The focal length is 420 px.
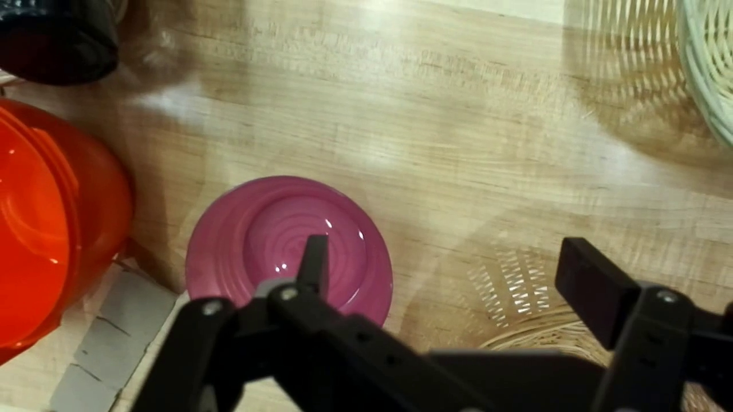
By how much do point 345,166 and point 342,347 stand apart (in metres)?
0.195

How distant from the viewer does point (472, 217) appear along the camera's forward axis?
271 millimetres

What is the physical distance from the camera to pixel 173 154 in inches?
11.15

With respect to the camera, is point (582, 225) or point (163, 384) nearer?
point (163, 384)

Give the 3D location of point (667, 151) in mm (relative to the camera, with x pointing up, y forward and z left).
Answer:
(33, 251, -179)

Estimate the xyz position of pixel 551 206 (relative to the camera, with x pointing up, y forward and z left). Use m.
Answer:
(0.000, 0.264, -0.116)

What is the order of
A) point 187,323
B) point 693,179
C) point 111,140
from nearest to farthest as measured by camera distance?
1. point 187,323
2. point 693,179
3. point 111,140

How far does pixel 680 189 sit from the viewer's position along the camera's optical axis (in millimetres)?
254

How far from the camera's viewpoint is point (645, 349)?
0.087 metres

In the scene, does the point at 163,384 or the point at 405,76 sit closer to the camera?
the point at 163,384

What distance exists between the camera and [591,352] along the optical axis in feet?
0.876

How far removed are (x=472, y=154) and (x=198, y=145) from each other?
0.589 feet

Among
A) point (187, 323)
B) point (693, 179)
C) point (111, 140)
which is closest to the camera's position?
point (187, 323)

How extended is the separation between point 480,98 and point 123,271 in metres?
0.272

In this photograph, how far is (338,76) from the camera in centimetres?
26.2

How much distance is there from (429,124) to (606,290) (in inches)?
6.24

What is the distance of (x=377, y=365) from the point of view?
0.266 feet

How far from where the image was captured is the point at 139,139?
0.283 metres

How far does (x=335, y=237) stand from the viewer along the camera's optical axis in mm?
281

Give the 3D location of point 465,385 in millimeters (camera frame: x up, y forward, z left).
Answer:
(-32, 74, -17)

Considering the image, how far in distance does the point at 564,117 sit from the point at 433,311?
0.488 feet

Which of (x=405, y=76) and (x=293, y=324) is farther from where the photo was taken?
(x=405, y=76)
